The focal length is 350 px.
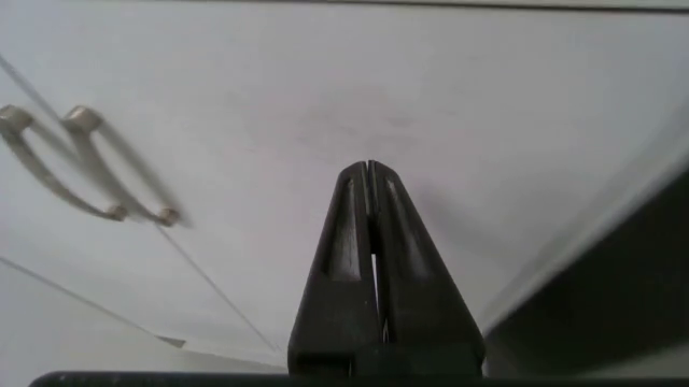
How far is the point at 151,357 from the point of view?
76.3 cm

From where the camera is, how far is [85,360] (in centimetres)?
74.7

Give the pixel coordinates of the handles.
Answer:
(93, 161)

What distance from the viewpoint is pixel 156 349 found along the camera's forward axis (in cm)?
77.5
